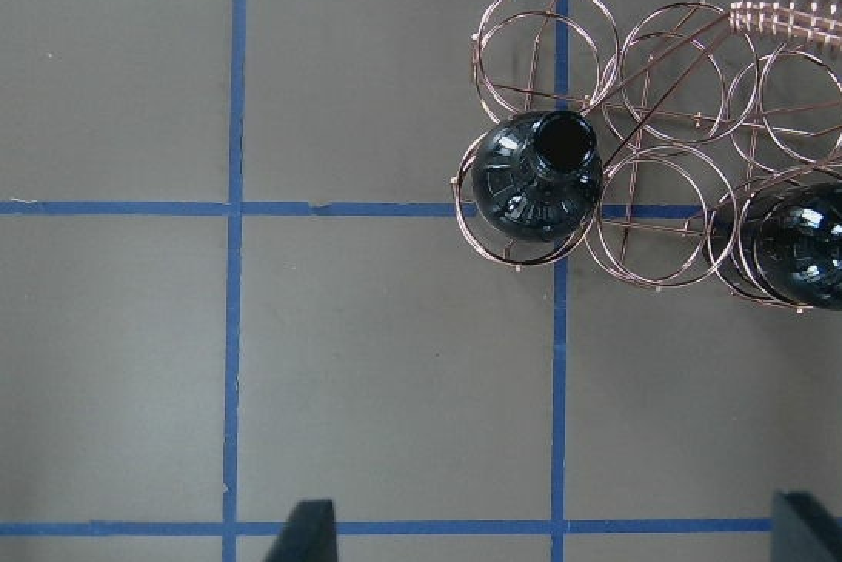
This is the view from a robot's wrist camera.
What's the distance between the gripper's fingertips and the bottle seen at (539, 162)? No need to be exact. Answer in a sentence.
The bottle seen at (539, 162) lies roughly 6in from the fingertips.
